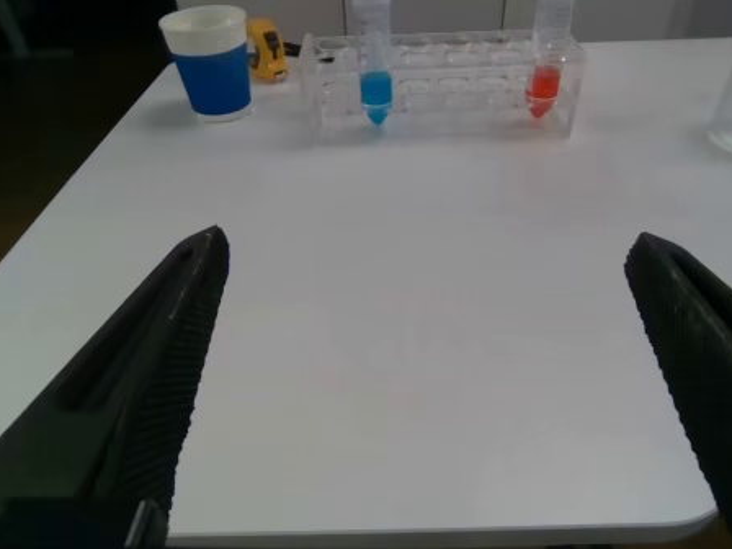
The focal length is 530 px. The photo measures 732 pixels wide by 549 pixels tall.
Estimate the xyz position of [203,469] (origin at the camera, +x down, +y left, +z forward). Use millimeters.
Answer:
(88, 73, 241)

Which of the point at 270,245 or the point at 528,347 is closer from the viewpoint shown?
the point at 528,347

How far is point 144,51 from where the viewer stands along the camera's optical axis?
2.91m

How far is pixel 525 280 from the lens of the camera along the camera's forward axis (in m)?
0.32

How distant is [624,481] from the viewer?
0.737 ft

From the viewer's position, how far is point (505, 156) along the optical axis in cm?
43.9

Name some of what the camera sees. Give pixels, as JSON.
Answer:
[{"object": "blue band", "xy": [211, 61]}]

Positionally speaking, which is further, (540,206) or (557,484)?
(540,206)

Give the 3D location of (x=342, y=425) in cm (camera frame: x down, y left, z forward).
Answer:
(7.2, 1.1, 25.3)

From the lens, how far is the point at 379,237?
0.36m

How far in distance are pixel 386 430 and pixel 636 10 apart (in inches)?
45.85

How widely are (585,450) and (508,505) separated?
0.05 metres

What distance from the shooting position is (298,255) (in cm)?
35.4

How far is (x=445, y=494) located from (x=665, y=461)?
100mm

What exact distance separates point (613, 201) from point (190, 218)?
313 millimetres

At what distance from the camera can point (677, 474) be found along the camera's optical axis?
0.739ft

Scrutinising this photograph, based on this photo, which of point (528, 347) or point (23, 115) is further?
point (23, 115)

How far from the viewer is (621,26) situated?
3.610 ft
